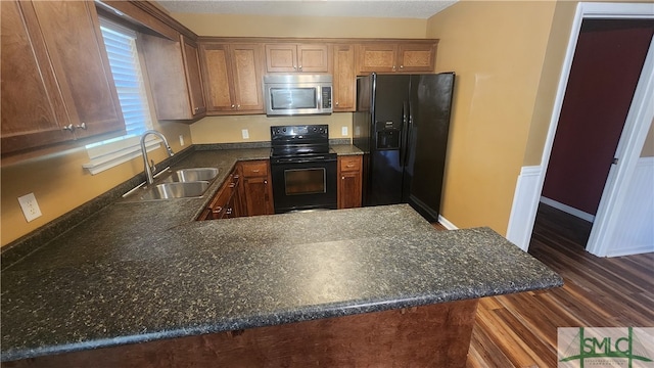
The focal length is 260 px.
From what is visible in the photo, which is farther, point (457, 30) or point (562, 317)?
point (457, 30)

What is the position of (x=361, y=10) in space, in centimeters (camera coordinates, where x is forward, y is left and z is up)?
(294, -39, 198)

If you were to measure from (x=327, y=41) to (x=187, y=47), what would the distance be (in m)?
1.47

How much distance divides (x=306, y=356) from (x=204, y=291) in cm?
43

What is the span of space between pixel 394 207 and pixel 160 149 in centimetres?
223

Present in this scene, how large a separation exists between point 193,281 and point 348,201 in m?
2.69

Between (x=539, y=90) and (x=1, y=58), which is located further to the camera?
(x=539, y=90)

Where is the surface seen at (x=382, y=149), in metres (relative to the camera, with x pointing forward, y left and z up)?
(2.99, -0.65, 0.40)

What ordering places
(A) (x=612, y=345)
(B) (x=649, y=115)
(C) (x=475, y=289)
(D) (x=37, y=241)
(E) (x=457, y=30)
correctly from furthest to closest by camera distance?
1. (E) (x=457, y=30)
2. (B) (x=649, y=115)
3. (A) (x=612, y=345)
4. (D) (x=37, y=241)
5. (C) (x=475, y=289)

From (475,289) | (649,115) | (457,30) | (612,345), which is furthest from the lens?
(457,30)

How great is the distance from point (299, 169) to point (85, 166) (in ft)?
6.23

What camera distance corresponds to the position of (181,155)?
2.87 meters

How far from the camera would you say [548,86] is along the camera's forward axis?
6.21 ft

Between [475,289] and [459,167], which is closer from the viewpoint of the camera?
[475,289]

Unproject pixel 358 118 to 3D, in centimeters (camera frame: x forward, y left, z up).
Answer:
(330, -40, 85)

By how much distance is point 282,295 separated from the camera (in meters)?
0.67

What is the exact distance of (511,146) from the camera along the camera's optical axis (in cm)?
215

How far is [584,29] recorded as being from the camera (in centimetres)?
283

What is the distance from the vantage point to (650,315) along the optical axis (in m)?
1.84

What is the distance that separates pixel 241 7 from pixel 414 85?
203 centimetres

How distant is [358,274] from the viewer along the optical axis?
747 mm

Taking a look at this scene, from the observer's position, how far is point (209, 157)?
9.73ft

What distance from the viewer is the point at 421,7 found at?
9.41 feet
